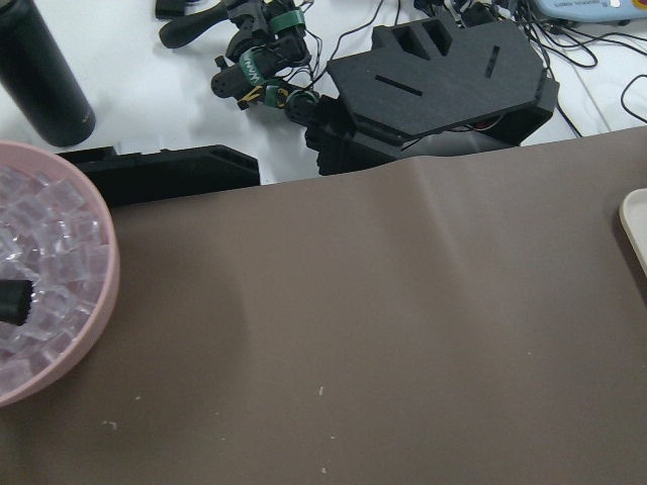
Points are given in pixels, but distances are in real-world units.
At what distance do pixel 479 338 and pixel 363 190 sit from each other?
0.179 m

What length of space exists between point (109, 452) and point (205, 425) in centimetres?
7.3

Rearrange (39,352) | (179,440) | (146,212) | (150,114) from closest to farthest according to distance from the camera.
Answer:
(39,352)
(179,440)
(146,212)
(150,114)

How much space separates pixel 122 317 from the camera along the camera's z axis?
39.9 centimetres

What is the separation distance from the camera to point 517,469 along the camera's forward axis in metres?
0.381

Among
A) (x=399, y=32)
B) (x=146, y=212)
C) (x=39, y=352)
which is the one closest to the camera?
(x=39, y=352)

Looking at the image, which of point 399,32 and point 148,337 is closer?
point 148,337

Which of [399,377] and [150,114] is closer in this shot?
[399,377]

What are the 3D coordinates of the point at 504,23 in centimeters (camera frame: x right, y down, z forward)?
(21.7, -26.6, 56.3)

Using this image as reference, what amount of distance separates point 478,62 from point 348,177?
211 mm

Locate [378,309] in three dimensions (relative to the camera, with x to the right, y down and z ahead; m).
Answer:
(0.049, 0.058, 0.424)

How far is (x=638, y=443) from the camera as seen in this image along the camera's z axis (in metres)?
0.399

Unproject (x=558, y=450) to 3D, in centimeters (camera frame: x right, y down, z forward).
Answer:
(19.5, 17.1, 39.0)

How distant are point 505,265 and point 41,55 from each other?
0.504 m

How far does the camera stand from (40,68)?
18.77 inches

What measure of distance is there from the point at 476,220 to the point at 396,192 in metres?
0.085

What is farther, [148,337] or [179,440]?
[148,337]

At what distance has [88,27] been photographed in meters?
0.655

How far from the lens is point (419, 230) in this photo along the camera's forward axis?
0.460 meters

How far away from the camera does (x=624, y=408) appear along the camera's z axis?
41.0 centimetres

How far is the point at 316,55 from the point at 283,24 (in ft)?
0.368

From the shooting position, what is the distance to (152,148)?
56.5 cm

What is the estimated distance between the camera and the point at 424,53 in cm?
53.1
